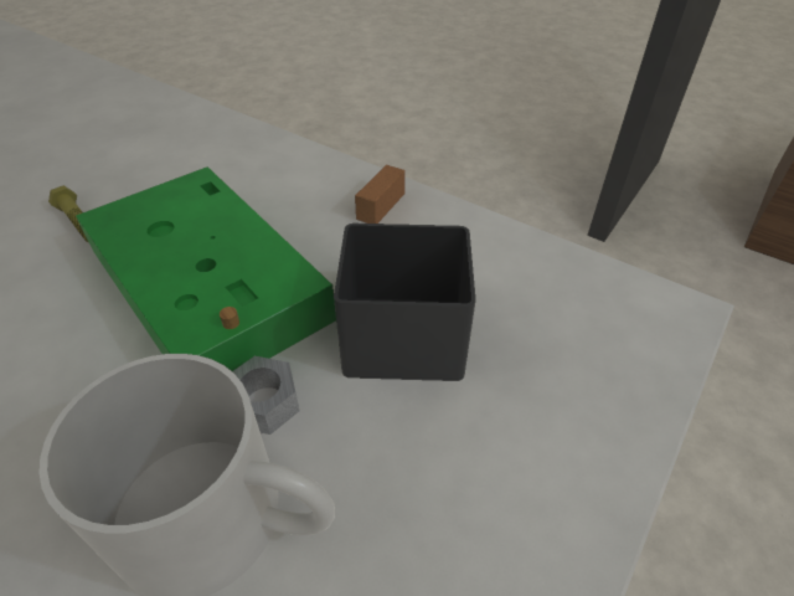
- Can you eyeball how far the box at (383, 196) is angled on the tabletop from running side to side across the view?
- 62 deg
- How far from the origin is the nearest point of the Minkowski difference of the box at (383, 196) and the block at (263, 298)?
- 3 inches
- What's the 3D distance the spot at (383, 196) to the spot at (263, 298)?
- 6 inches
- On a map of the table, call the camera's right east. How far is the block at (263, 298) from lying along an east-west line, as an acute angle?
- 51 deg
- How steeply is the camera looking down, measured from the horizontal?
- 45 deg
